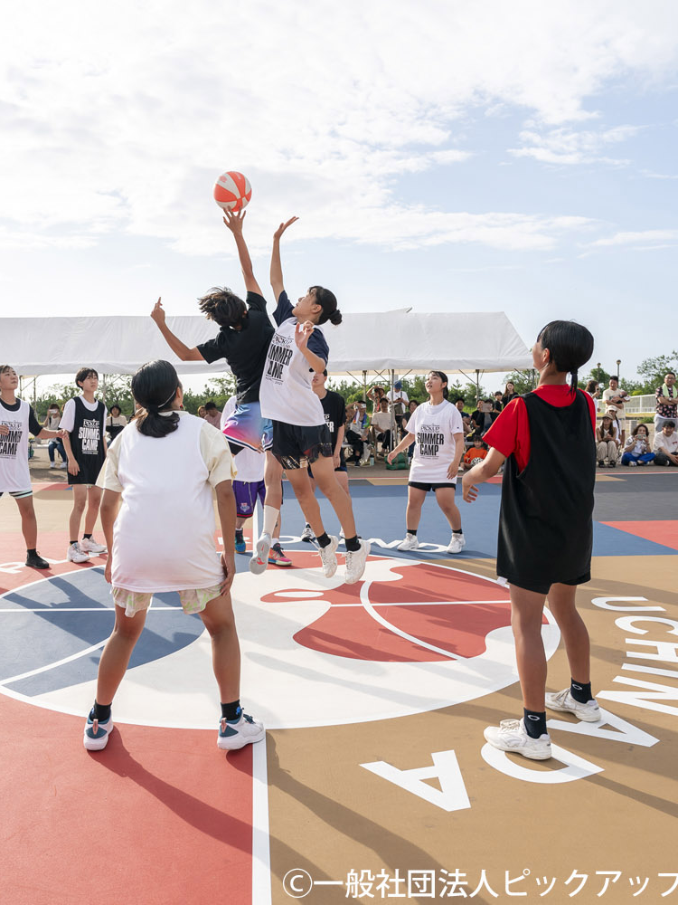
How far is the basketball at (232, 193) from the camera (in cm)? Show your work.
Edge pixels: (233, 170), (233, 211)
Real size ≈ 30.7 cm
Apparent size = 211 - 170 = 41 px
Focal length ≈ 730 px
Depth = focal length * real size / apparent size = 730 * 30.7 / 41 = 546.6 cm
